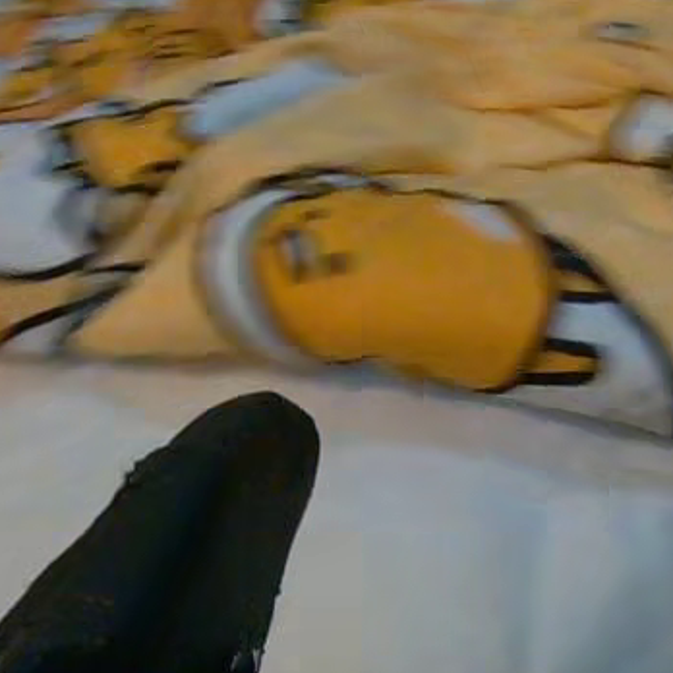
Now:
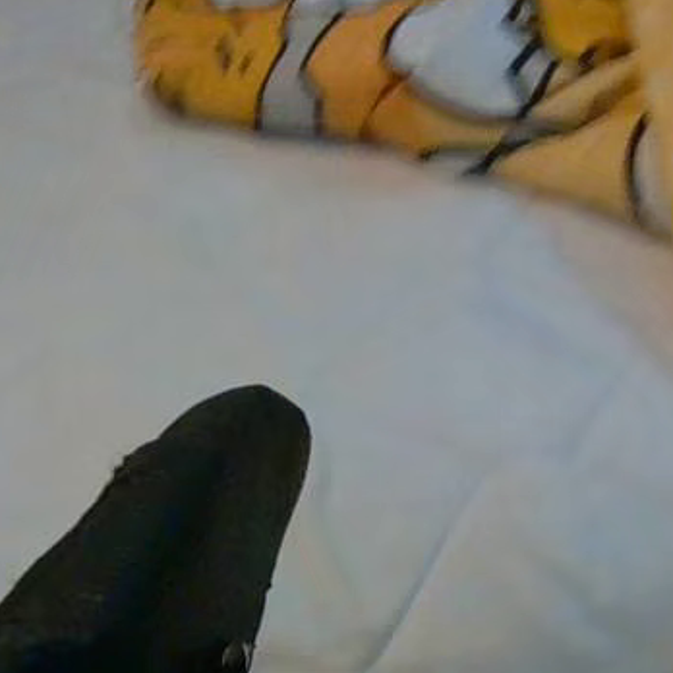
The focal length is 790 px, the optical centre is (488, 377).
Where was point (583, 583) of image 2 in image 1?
out of view
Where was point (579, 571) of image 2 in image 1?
out of view
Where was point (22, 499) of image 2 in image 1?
out of view
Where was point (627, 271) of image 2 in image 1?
hidden
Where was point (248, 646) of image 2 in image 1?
on the gripper
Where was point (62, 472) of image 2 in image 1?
out of view
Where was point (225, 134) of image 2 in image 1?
out of view
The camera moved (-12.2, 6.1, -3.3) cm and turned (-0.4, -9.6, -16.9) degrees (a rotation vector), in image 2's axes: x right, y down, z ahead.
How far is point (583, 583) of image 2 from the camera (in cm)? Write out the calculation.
Match in image 1: out of view, so can't triangulate
Depth ≈ 29.7 cm
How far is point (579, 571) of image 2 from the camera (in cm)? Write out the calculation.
Match in image 1: out of view, so can't triangulate
Depth ≈ 29.8 cm
